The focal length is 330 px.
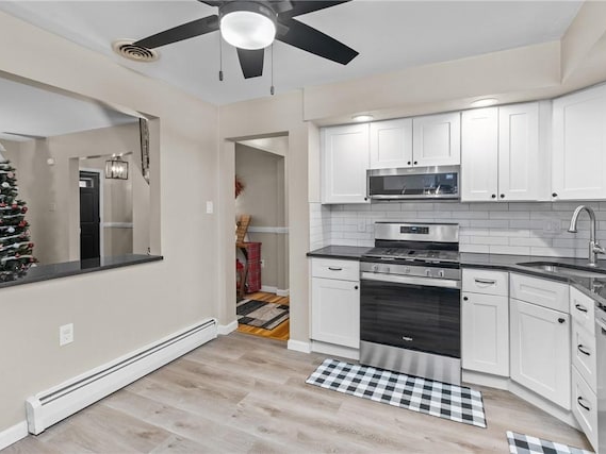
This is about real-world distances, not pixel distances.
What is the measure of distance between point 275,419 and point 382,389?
32.8 inches

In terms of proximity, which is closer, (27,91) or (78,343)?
(78,343)

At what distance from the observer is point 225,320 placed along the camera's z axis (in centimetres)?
365

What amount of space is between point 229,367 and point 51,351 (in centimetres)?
127

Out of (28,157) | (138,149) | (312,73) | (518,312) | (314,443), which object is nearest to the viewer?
(314,443)

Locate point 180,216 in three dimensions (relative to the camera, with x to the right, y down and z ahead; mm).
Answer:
(-1160, -102, 3154)

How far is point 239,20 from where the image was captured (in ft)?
4.40

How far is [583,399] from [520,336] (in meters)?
0.49

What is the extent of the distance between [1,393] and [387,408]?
7.58 feet

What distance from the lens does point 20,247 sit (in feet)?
11.9

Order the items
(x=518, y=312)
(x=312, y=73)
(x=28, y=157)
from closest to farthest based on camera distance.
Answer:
(x=518, y=312)
(x=312, y=73)
(x=28, y=157)

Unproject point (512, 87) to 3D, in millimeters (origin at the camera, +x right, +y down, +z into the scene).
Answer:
(1470, -977, 2318)

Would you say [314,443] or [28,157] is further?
[28,157]

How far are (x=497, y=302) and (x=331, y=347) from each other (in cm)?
143

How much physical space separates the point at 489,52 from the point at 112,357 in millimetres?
3579

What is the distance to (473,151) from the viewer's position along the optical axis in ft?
8.81

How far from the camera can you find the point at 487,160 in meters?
2.64

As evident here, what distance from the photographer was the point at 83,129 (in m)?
4.48

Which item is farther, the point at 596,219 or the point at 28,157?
the point at 28,157

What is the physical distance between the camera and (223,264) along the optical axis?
12.1 ft

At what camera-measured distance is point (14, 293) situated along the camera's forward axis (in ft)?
6.42

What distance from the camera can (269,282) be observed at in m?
5.29

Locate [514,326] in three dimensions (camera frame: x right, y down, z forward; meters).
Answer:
(1.48, 0.70, 2.31)
